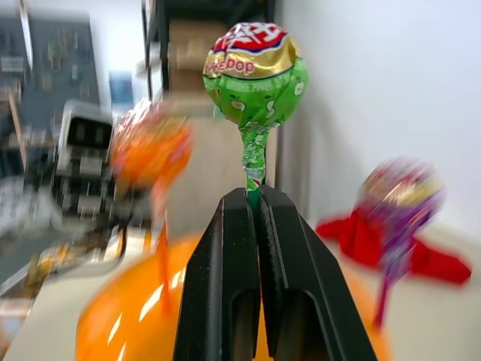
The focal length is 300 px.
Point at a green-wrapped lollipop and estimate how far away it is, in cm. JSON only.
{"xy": [254, 69], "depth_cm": 9.3}
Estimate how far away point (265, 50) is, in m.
0.096
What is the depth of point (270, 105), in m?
0.094
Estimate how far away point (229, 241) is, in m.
0.066
